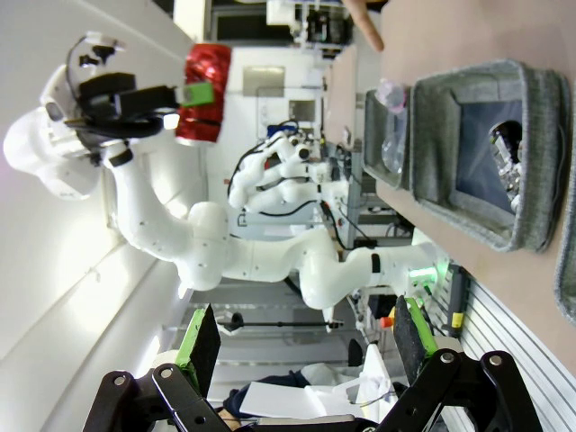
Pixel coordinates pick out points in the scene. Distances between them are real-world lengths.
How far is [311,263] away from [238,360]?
3.124 meters

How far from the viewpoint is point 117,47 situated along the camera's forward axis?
13.89 inches

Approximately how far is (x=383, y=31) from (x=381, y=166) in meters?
0.428

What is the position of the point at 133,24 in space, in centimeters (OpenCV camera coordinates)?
(-149.3, -194.2, 259.9)

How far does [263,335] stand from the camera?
3.946m

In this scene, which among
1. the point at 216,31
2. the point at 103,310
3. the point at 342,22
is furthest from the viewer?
the point at 216,31

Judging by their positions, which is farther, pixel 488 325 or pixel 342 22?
pixel 342 22

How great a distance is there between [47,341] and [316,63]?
17.646 feet

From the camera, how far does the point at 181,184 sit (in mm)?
4420

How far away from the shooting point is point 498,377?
80mm

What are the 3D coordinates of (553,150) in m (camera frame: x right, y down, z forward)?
(0.289, -0.078, 0.266)

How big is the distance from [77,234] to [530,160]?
249.2cm

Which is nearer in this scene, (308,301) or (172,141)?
(308,301)

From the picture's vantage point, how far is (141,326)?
303.5cm

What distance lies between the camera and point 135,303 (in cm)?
293.8

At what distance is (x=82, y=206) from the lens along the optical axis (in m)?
2.111

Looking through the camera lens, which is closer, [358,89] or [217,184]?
[358,89]

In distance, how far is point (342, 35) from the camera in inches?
158.11

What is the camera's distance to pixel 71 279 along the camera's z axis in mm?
1953

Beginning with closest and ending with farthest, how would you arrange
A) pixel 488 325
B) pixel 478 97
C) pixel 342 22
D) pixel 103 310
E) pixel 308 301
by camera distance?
pixel 478 97, pixel 488 325, pixel 308 301, pixel 103 310, pixel 342 22

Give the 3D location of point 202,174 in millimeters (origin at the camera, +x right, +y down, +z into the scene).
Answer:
(-1407, -814, 5418)

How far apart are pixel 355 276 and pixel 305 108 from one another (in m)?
4.950

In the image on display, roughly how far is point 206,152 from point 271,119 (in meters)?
1.296
